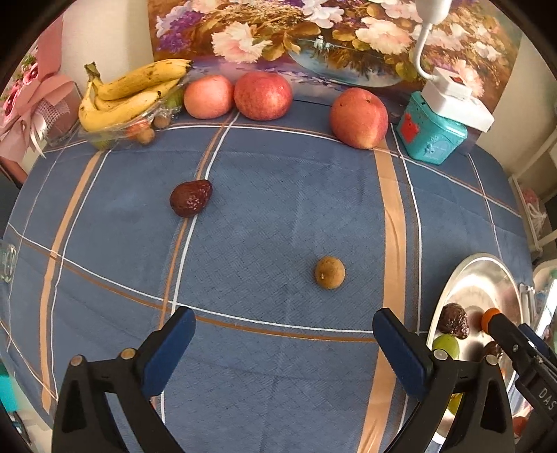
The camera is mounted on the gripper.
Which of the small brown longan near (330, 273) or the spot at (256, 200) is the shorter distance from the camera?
the small brown longan near (330, 273)
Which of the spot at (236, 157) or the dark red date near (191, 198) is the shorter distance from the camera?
the dark red date near (191, 198)
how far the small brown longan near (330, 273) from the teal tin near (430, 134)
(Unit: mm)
227 millimeters
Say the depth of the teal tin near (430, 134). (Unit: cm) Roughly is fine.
20 centimeters
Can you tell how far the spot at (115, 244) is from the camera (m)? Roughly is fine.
0.19 meters
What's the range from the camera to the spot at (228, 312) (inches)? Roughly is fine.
7 inches
